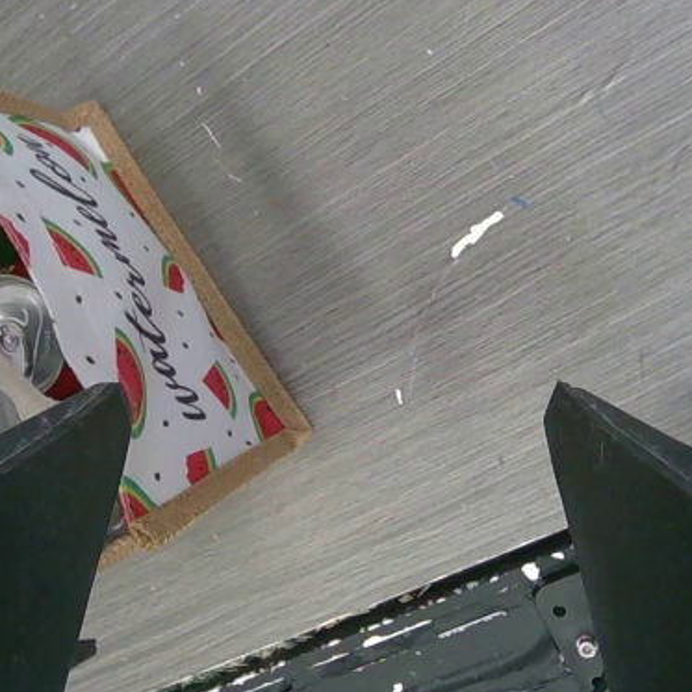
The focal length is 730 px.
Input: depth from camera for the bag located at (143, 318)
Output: Roughly 322 millimetres.
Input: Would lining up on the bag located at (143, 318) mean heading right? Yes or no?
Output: No.
